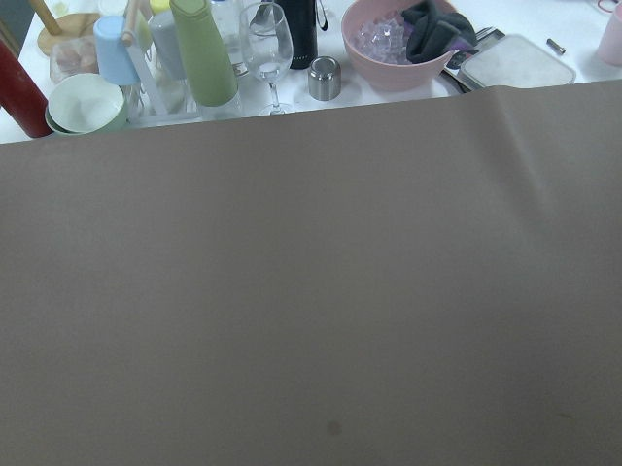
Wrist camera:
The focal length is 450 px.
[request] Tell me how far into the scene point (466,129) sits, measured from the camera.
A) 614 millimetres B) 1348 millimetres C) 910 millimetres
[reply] A)
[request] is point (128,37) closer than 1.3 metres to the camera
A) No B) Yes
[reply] B)
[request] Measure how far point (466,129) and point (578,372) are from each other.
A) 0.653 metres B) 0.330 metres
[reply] B)
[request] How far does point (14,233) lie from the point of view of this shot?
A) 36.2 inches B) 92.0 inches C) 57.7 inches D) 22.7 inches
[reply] D)
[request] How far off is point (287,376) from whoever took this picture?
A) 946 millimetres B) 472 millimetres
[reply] B)
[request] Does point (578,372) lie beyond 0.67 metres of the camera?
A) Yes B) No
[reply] B)
